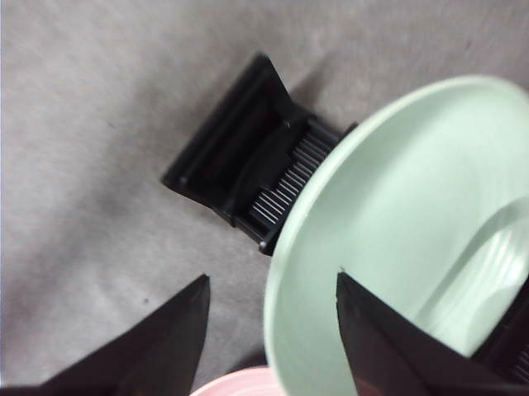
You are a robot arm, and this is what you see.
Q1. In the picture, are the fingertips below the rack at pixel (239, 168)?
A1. yes

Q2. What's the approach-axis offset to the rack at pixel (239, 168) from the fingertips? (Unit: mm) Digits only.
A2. 177

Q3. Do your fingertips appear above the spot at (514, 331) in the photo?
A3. yes

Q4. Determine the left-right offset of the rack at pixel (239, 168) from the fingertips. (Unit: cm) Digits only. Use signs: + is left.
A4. 2.6

